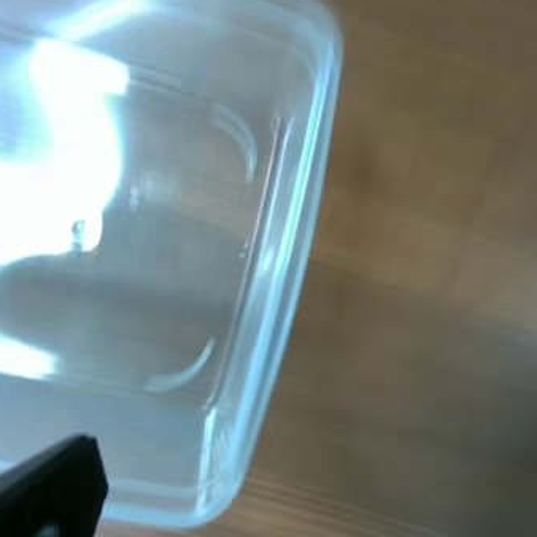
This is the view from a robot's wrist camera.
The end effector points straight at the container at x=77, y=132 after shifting 12.4 cm left and 2.6 cm up.
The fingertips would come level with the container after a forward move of 18.1 cm.
